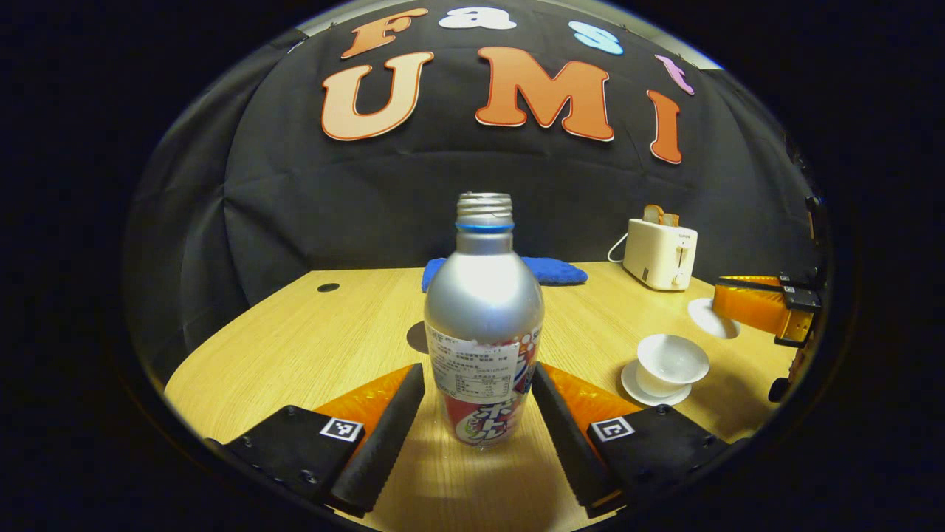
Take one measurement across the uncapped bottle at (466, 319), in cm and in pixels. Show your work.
Physical size ≈ 5.3 cm
Endpoints: (424, 319), (542, 319)
Size in the image = 542 - 424 = 118 px
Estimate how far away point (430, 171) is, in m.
0.46
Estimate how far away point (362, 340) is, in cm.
27.2
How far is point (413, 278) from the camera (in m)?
0.50
